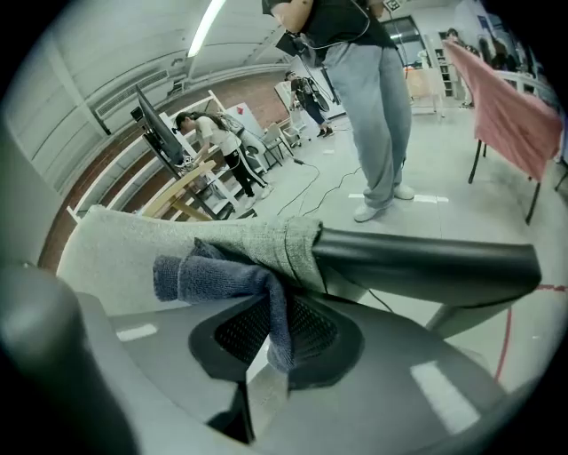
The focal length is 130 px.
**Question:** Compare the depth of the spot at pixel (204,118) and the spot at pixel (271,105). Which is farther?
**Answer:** That would be the spot at pixel (271,105).

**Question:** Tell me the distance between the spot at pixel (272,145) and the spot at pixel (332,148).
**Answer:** They're about 1.09 m apart.

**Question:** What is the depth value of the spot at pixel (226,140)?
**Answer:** Somewhere near 1.32 m.

